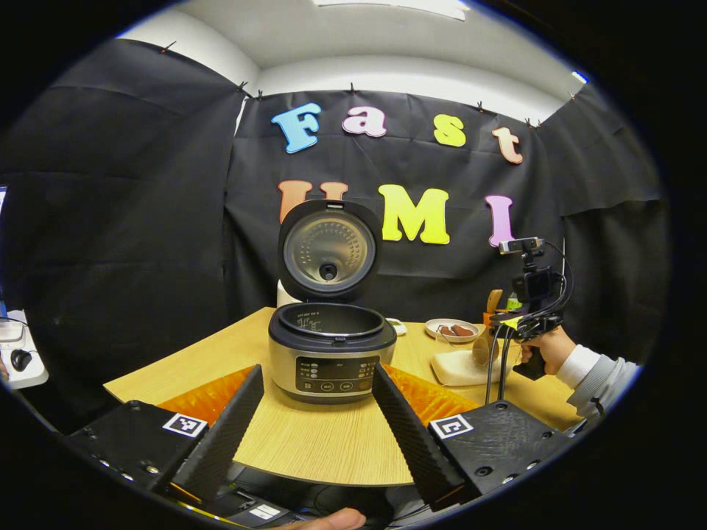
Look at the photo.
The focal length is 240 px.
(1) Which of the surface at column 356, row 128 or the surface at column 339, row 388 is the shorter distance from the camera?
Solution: Looks like the surface at column 339, row 388.
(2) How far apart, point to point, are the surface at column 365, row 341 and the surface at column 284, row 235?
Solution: Around 0.273 metres.
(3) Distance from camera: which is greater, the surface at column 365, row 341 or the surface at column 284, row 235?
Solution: The surface at column 284, row 235, it's more distant.
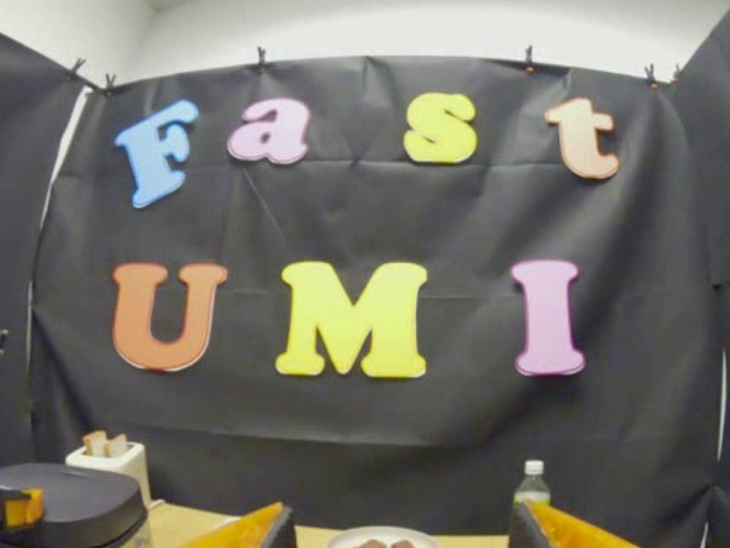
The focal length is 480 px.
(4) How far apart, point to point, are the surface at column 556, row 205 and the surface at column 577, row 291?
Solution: Around 0.272 metres.
